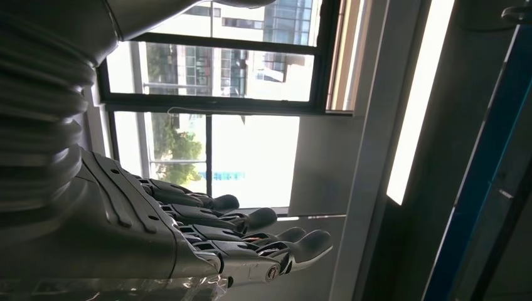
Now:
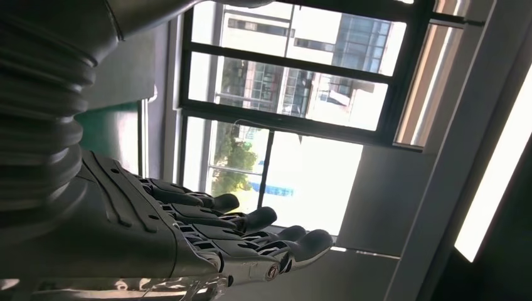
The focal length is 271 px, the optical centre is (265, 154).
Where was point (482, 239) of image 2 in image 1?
[407, 184]
